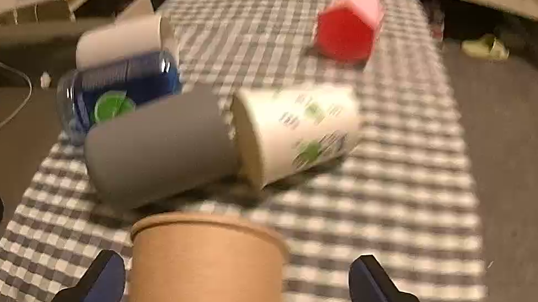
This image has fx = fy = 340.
Q1. If this photo were mirrored left-to-right, would the brown paper cup @ (206, 275) appear on the left or right of the white cup @ (288, 131)?
A1. right

Q2. Copying the photo's arrangement of the white cup @ (288, 131) and the brown paper cup @ (206, 275) onto a shelf, which side would the white cup @ (288, 131) occupy, right or left?
A2. right

Q3. In the OpenGL convention, where the camera looks down the negative z axis, which object has a z value nearer to zero, the white cup @ (288, 131) or the brown paper cup @ (206, 275)?
A3. the brown paper cup

